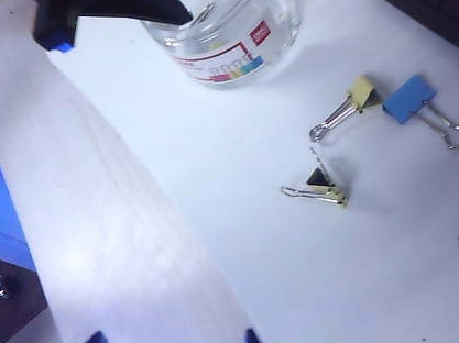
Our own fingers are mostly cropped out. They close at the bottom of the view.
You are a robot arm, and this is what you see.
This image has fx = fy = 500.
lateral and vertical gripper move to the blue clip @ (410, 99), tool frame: 11.0 cm to the right, 4.7 cm down
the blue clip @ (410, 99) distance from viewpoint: 28.6 cm
